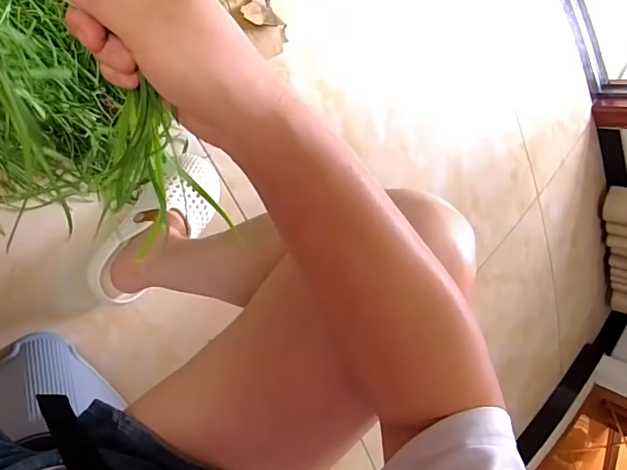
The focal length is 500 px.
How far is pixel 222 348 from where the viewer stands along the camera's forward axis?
1.314 feet

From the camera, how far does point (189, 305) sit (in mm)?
766

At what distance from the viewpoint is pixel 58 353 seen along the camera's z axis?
0.607m

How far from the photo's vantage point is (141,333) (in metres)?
0.717

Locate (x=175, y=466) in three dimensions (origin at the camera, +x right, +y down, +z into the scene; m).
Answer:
(-0.104, 0.189, 0.365)

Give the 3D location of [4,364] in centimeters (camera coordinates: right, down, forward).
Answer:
(-42.4, 18.3, 58.3)

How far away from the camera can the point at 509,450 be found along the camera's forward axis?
0.864 ft

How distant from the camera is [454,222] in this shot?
13.62 inches

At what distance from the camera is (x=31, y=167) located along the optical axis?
58.6 cm

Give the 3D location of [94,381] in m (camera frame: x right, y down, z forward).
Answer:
(-0.290, 0.200, 0.607)

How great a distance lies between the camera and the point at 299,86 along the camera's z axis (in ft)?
2.698

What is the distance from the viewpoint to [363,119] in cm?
89.6
